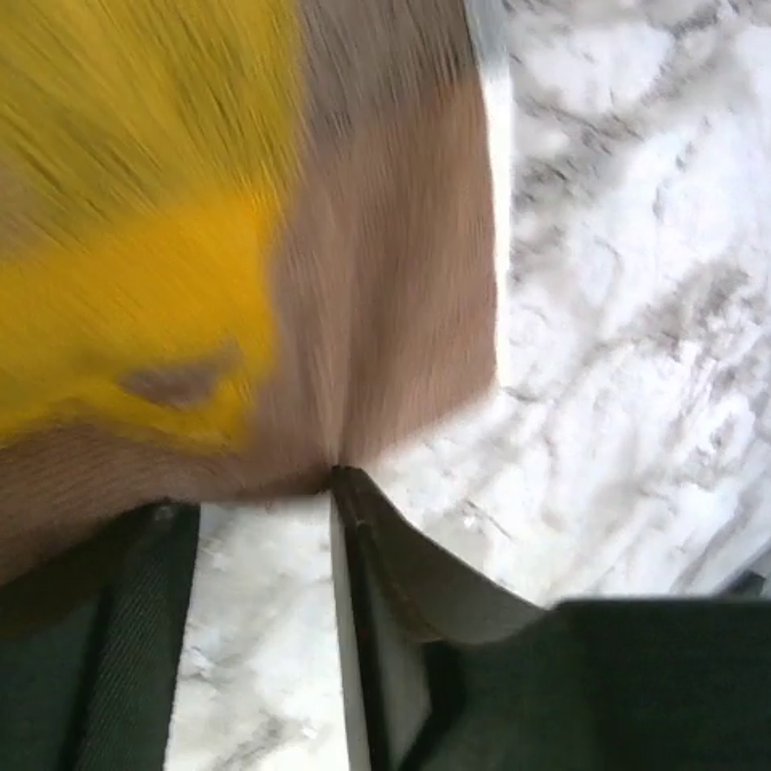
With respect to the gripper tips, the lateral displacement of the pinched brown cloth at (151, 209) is 1.7cm left.
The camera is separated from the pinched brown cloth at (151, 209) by 11.8cm.
